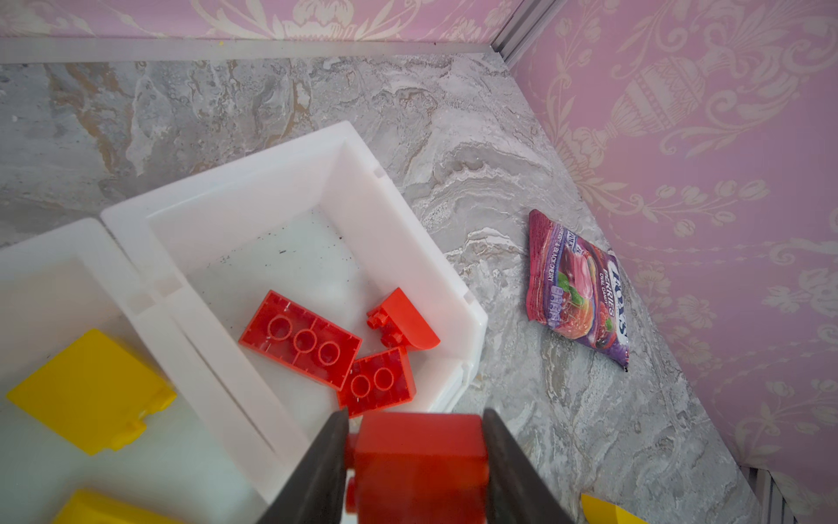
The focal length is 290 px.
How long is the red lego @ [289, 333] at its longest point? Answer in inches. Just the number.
2.5
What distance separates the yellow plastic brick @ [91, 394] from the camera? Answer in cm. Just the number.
12.4
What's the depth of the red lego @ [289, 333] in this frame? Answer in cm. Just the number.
17.4
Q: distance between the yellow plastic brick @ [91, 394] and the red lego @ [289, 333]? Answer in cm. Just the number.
8.0
